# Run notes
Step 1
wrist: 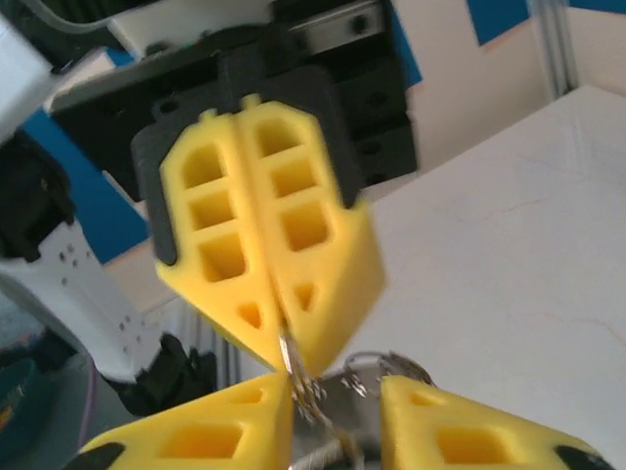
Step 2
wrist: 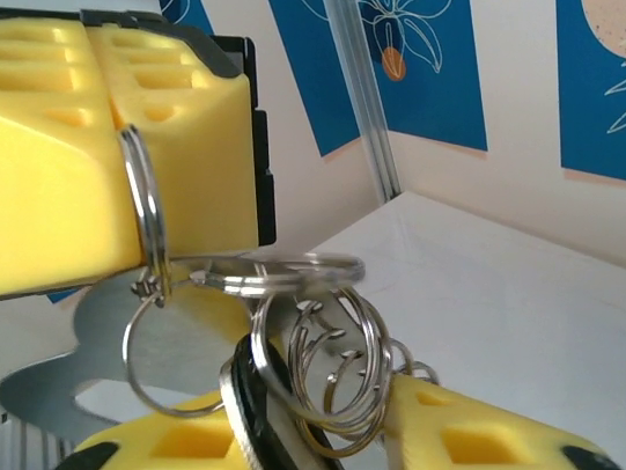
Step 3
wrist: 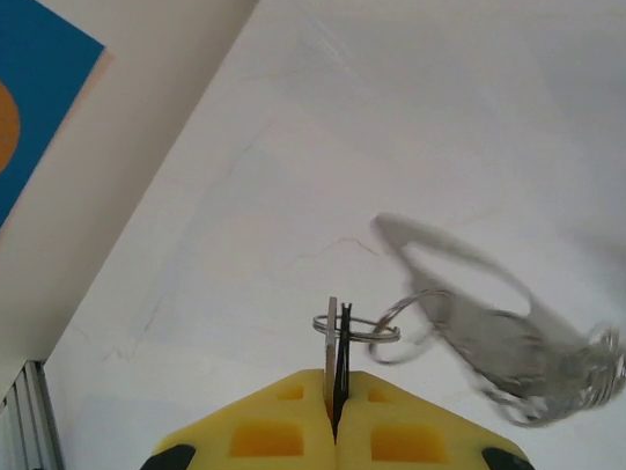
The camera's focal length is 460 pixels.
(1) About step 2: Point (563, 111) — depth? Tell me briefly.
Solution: Its depth is about 554 millimeters.
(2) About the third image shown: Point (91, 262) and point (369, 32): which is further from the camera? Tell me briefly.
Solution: That's point (91, 262).
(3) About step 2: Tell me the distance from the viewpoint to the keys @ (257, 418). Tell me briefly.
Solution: About 71 millimeters.
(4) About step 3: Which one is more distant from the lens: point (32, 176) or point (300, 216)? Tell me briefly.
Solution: Point (32, 176), by depth.
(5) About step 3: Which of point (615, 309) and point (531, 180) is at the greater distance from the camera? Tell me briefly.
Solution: Looks like point (531, 180).
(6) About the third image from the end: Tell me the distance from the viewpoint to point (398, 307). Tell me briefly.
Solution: That's 590 millimeters.
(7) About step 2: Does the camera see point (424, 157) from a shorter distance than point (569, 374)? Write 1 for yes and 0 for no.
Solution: 0
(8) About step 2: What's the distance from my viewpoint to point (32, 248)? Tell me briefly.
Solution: The depth is 62 millimeters.
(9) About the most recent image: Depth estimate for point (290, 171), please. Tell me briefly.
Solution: Somewhere near 470 millimeters.
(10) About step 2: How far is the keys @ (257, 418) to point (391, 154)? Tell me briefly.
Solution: 895 millimeters
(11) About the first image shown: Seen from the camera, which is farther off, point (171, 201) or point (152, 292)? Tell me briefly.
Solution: point (152, 292)
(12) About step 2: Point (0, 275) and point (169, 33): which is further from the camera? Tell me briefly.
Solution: The more distant is point (169, 33).
